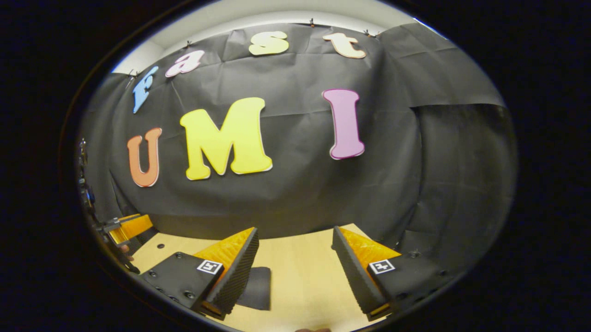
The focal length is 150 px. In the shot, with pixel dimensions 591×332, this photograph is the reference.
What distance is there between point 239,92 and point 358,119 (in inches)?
20.73

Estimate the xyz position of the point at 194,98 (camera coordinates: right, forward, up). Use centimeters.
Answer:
(-45.4, 46.7, 35.8)

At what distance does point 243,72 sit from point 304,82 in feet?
0.95

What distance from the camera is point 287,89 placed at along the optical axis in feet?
1.77

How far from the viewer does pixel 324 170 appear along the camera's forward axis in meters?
0.58

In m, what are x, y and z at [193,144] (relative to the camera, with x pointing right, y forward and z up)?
(-0.420, 0.492, 0.118)

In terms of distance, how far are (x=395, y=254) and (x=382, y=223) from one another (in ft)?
2.48

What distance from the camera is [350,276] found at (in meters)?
0.07

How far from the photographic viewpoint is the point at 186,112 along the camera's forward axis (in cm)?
46.9

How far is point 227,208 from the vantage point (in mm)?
544

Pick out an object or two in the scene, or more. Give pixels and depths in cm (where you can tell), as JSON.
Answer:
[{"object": "table", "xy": [300, 276], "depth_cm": 36.2}, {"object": "jeans", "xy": [256, 288]}]

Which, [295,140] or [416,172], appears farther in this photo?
[416,172]

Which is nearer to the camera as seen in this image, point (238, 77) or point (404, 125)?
point (238, 77)

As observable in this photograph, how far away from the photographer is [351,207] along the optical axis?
668mm

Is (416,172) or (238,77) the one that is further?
(416,172)

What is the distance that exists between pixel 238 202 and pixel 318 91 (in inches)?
24.40

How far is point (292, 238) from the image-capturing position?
2.047 feet

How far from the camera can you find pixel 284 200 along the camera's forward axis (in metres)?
0.58
